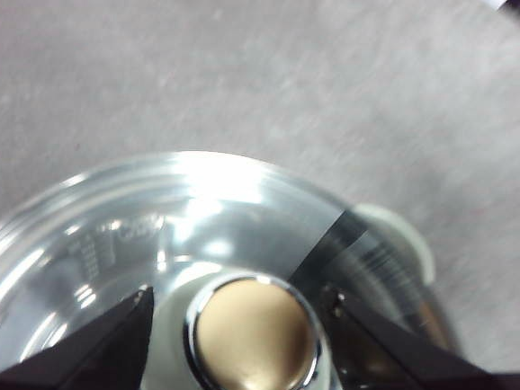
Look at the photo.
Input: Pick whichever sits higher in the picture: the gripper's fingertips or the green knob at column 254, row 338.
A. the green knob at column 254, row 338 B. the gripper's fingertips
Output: B
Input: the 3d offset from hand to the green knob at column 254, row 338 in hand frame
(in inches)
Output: Right by 0.2 in / down by 0.5 in / back by 0.2 in
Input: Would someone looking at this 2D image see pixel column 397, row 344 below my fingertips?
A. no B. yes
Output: B
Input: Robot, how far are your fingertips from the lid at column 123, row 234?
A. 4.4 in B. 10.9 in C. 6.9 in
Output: A
